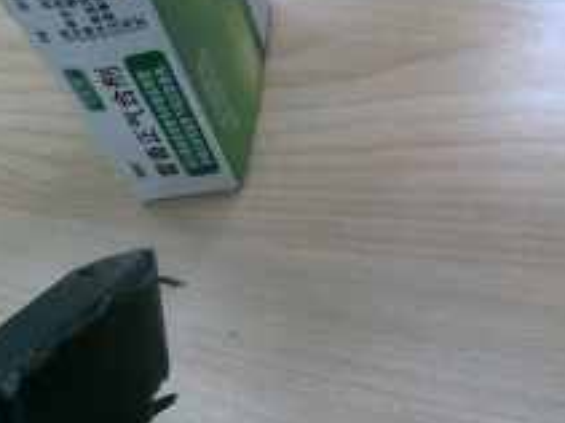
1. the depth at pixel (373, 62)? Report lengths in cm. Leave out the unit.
18.2
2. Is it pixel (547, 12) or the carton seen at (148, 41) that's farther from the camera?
pixel (547, 12)
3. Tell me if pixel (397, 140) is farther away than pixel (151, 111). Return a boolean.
true
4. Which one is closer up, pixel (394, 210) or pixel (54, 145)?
pixel (394, 210)
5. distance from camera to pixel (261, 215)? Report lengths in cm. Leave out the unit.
15.3
